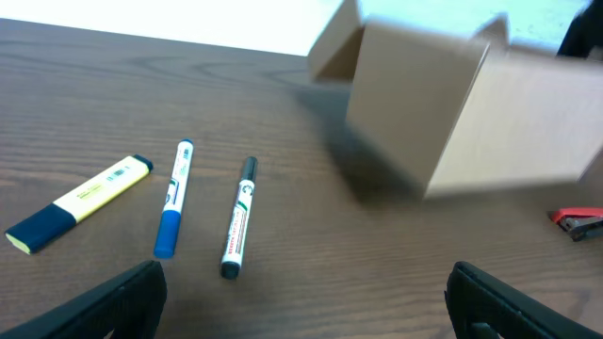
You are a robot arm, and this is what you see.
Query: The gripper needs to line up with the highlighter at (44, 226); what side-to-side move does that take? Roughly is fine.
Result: 8in to the left
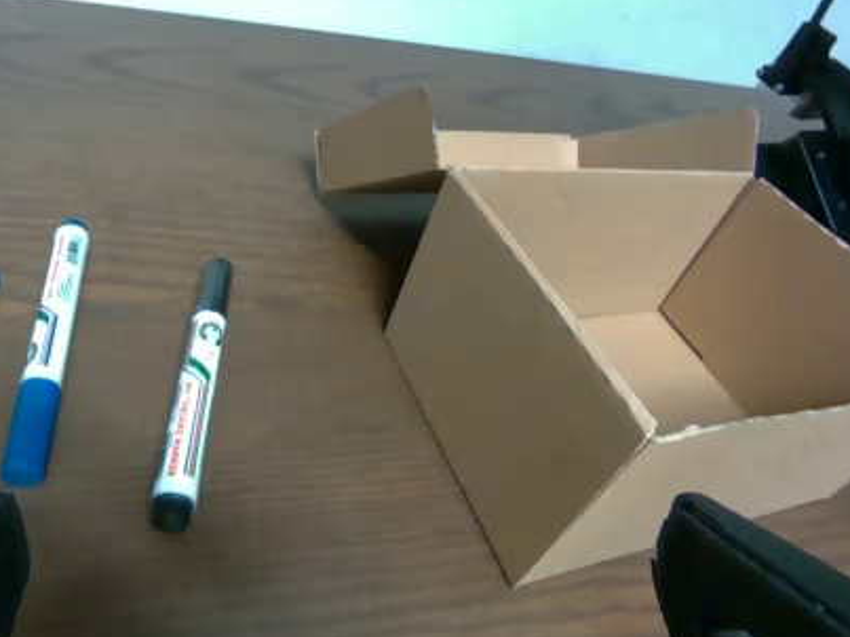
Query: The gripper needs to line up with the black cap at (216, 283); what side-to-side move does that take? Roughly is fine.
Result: 2in to the left
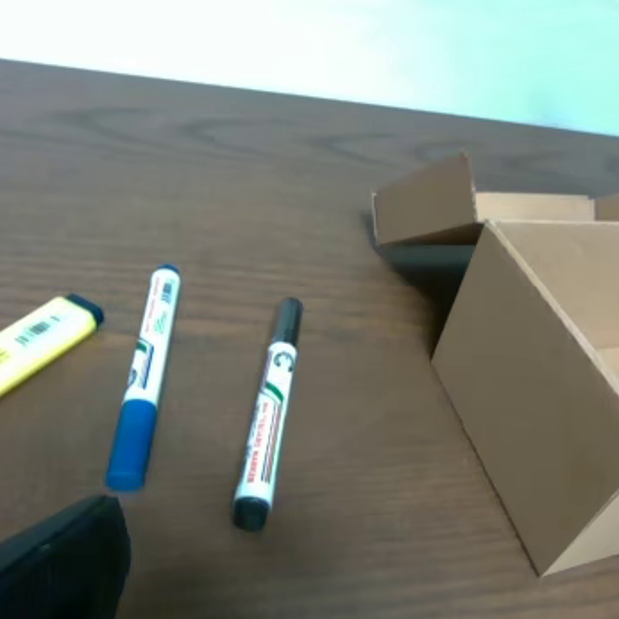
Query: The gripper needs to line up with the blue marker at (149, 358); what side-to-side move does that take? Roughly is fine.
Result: 5in to the left
